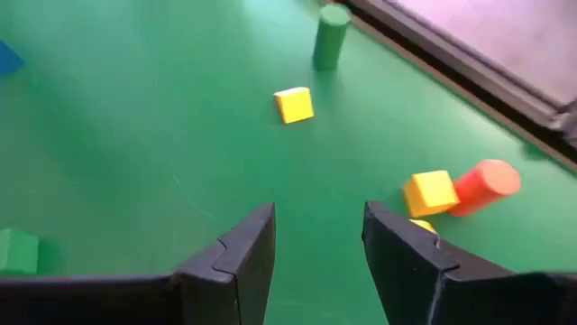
which direction should the robot hand go, and how much, to face the yellow block straight on
Roughly is fine.
Answer:
0.01 m to the left; 0.01 m up
How far does the arm still need to advance before the fingertips are even with the green cylinder at (331, 36)? Roughly is fine.
Answer:
around 0.22 m
Test item: indicate whether the green cylinder at (331, 36) is located left or right of the gripper.
Answer:
right
Find the gripper-frame vertical offset from the pointing axis to the green cylinder at (331, 36). Roughly is fine.
Answer:
0.07 m up
What side-to-side motion aligns the claw with the red cylinder at (485, 183)? Roughly is fine.
Answer:
0.13 m to the right
How far forward is the red cylinder at (485, 183), measured from the fingertips along where the gripper points? Roughly is fine.
Answer:
around 0.10 m
